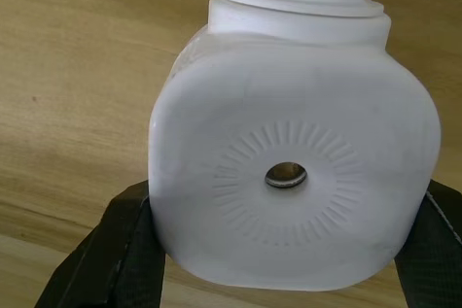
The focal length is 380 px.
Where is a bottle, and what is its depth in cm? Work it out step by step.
Position in the image: (294, 142)
Edges: (157, 100), (438, 121)
Apparent size = √((438 − 157)² + (121 − 100)²) = 282 px
Actual size ≈ 5.2 cm
Distance from the camera = focal length × actual size ÷ apparent size = 380 × 5.2 ÷ 282 = 7.0 cm
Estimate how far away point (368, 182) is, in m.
0.07
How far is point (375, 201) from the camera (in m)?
0.08
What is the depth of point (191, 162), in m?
0.07
